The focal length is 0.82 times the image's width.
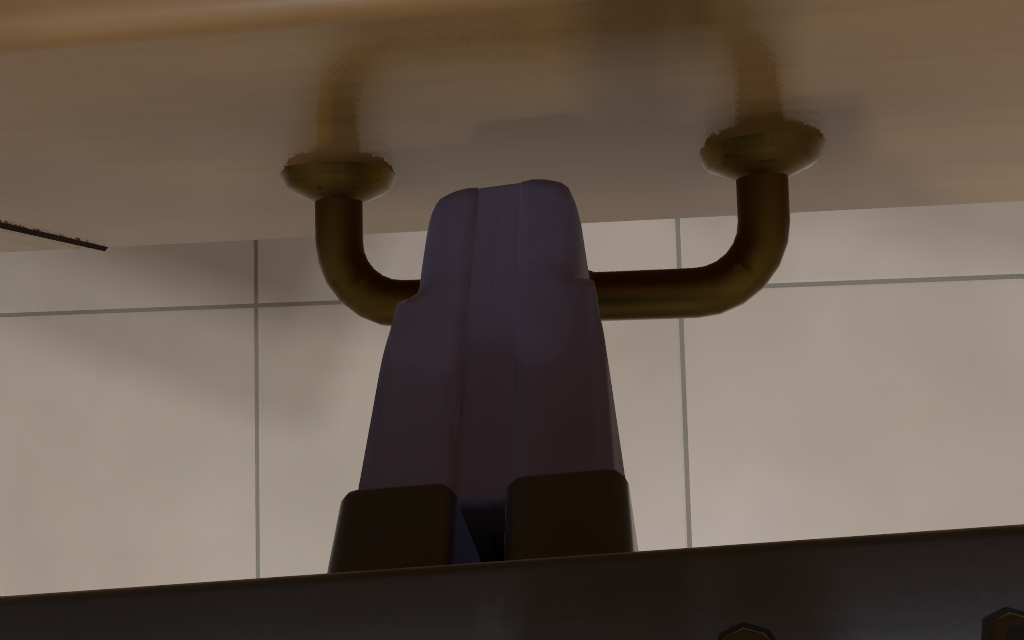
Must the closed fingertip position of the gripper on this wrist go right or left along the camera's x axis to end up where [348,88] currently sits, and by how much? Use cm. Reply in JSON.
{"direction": "left", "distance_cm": 2.5}

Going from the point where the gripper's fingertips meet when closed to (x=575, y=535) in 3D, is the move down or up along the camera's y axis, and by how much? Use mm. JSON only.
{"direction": "down", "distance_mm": 25}

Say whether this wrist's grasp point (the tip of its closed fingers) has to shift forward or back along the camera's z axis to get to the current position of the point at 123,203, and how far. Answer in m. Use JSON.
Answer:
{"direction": "forward", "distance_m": 0.065}

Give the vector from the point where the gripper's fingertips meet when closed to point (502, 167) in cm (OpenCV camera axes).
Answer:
(-0.4, -2.5, 3.9)

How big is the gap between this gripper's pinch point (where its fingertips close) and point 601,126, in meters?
0.033

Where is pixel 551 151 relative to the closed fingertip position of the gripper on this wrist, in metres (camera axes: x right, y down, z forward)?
(0.006, -0.026, 0.028)

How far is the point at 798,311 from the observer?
0.609 meters

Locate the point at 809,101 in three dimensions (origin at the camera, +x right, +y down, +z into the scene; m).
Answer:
(0.047, -0.034, 0.133)

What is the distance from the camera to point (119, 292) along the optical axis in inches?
27.12

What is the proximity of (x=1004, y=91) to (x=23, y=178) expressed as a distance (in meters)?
0.179

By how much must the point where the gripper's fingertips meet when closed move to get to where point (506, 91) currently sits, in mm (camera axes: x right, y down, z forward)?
(-2, -28, -7)

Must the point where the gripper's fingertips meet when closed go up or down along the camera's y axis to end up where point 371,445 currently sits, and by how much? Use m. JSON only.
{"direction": "down", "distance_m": 0.019}

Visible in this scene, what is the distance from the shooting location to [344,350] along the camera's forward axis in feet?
2.158

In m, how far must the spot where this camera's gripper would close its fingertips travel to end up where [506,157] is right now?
0.041

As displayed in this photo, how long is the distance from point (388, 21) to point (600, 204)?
118 mm

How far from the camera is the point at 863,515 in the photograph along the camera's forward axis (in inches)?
23.41

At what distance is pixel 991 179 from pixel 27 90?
193mm

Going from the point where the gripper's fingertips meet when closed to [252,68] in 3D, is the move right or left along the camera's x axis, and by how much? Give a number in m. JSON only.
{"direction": "left", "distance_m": 0.036}

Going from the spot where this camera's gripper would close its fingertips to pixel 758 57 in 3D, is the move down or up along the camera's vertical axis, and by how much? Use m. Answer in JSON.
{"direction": "up", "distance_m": 0.029}

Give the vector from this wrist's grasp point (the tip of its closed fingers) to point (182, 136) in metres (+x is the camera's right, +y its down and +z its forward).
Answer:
(-0.058, -0.025, 0.012)
